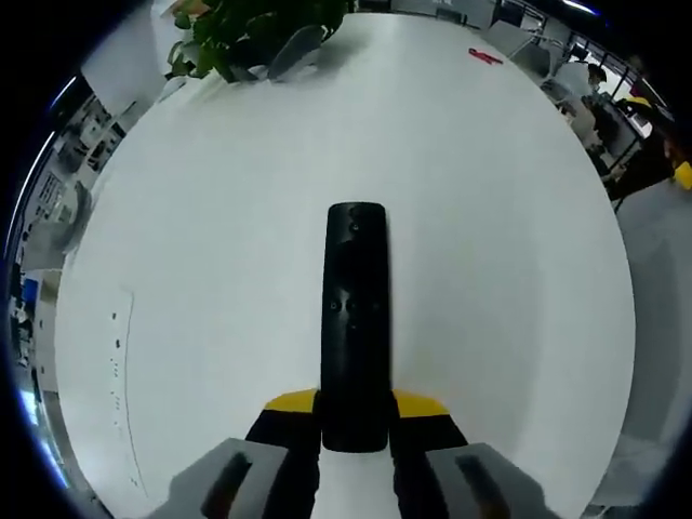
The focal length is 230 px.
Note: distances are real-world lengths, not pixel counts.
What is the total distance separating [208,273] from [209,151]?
6.45 inches

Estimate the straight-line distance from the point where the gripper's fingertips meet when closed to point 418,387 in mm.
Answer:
44

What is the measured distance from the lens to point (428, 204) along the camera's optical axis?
0.163 metres

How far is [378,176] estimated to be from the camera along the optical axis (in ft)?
0.563

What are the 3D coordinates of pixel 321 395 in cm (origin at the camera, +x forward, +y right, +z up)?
(10.3, -1.8, -5.9)

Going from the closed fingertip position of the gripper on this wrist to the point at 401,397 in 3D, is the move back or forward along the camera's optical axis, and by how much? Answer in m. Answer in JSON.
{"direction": "back", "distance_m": 0.029}

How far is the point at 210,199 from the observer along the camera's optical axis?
0.577 feet

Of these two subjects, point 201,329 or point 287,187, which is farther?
point 287,187

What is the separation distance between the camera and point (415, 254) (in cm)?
15.1

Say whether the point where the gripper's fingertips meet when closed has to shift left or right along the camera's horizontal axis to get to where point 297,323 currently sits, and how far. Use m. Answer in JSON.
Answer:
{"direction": "left", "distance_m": 0.036}

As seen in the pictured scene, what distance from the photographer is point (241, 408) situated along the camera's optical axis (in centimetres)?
12.6

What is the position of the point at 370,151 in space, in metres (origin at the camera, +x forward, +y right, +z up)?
(0.180, 0.011, 0.111)

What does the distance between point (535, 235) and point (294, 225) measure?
20.2cm

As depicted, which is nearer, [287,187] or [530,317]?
[530,317]

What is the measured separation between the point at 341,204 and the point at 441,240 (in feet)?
0.246

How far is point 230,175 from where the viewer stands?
183 mm

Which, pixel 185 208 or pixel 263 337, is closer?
pixel 263 337

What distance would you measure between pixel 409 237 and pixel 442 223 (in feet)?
0.097

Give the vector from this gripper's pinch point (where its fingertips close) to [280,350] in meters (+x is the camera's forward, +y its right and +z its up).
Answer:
(0.013, -0.048, 0.003)

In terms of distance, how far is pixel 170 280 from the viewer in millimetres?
155

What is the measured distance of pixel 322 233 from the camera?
0.521 ft

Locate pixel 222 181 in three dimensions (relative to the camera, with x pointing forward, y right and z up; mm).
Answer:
(182, -134, 95)

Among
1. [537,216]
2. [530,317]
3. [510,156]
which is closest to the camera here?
[530,317]

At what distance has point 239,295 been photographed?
148mm

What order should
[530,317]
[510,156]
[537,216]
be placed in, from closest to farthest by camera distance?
[530,317] → [537,216] → [510,156]

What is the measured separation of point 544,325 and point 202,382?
10.48 inches
